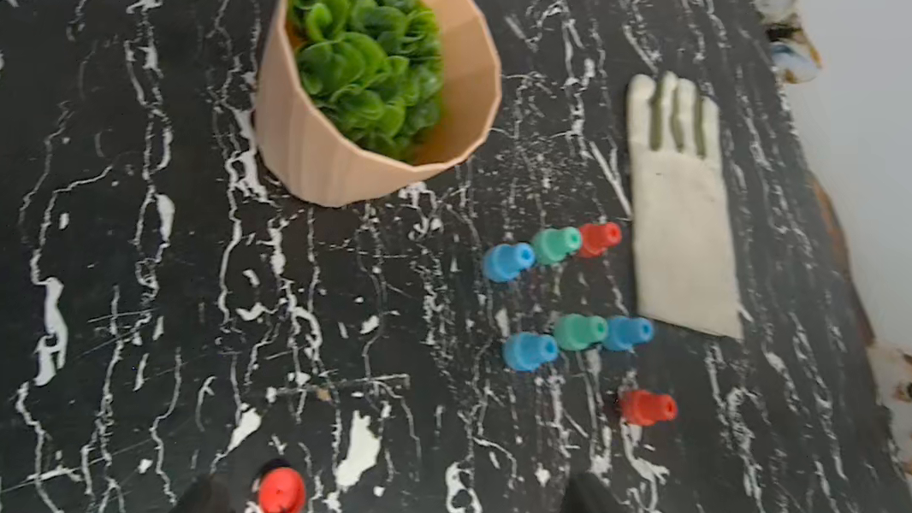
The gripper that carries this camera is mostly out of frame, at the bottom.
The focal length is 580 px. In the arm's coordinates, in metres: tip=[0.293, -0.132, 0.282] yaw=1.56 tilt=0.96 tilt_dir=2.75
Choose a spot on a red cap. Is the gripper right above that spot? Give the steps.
Red cap: pixel (281, 493)
Spot straight below the gripper: (173, 457)
Gap right in the image ≈ 0.061 m
Gap up in the image ≈ -0.019 m
Image right, in the arm's axes = (cos(yaw), sin(yaw)) = (cos(1.56), sin(1.56)) = (0.011, 1.000)
Image up, in the arm's axes = (-sin(yaw), cos(yaw)) = (-1.000, 0.011)
Move = gap right × image right + gap up × image up = 0.061 × (0.011, 1.000) + (-0.019) × (-1.000, 0.011) = (0.020, 0.061) m
Goal = tip + move = (0.293, -0.132) + (0.020, 0.061) = (0.313, -0.071) m
Distance to move = √(0.020² + 0.061²) = 0.064 m
Lined up (within 0.02 m)? 0.064 ≥ 0.02, so no
